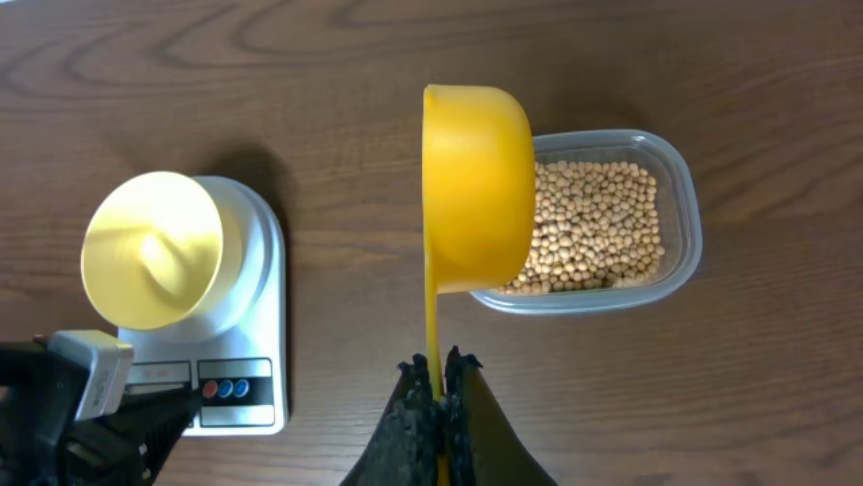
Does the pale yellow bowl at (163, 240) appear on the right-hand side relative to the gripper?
no

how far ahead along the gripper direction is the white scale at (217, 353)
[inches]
8.6 inches

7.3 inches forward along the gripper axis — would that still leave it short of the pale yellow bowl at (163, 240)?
yes

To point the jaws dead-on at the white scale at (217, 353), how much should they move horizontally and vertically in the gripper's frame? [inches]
left by 6.9 inches, down by 6.4 inches

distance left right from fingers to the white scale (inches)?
left by 6.9 inches

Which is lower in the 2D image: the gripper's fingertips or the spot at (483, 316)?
the gripper's fingertips

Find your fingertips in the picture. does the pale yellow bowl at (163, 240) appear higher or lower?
higher

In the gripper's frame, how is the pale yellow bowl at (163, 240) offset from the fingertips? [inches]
left by 8.8 inches, down by 3.2 inches, forward by 10.2 inches

